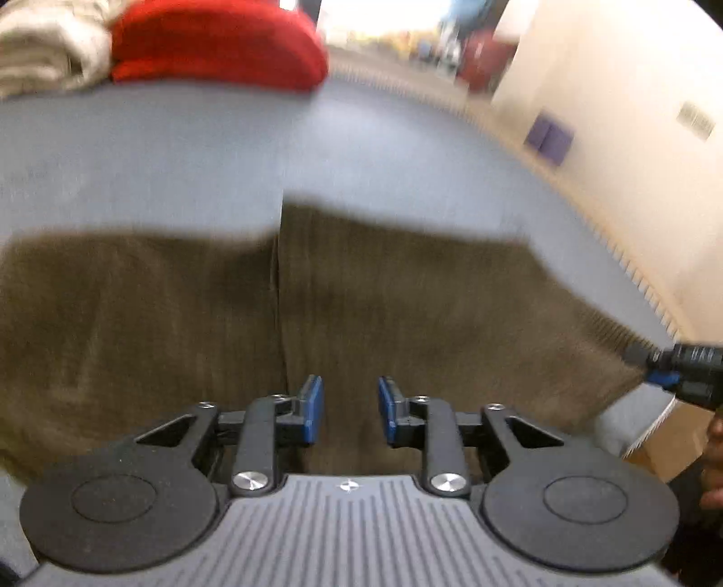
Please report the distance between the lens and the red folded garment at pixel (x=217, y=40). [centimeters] about 57.6 centimeters
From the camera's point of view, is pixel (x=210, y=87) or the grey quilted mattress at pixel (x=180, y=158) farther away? pixel (x=210, y=87)
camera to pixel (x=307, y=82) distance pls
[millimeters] about 745 millimeters
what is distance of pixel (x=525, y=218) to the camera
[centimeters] about 71.6 centimeters
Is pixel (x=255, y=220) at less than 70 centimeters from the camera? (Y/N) Y
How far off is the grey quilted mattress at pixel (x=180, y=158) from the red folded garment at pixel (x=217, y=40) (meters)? about 0.446 meters
